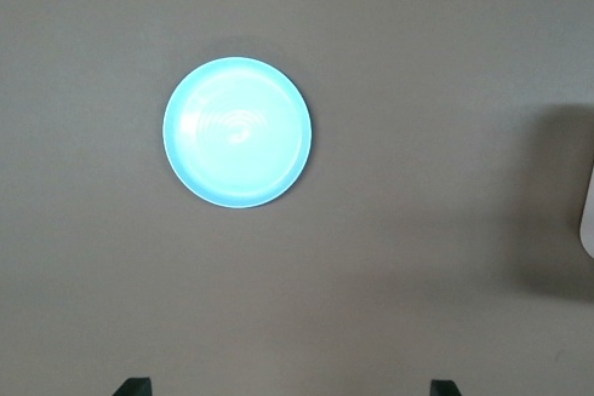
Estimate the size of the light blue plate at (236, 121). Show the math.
True span: about 18.5 cm
Edge pixels: (237, 57), (237, 207)
Span in pixels = 207 - 57 = 150 px
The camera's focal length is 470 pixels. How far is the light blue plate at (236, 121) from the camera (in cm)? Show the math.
Depth = focal length * true span / span in pixels = 470 * 18.5 / 150 = 58.0 cm
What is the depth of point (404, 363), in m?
0.65
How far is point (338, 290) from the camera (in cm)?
63.5
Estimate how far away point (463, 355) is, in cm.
64.9
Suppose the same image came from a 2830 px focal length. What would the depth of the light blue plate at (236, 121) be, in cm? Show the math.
Depth = focal length * true span / span in pixels = 2830 * 18.5 / 150 = 349.0 cm
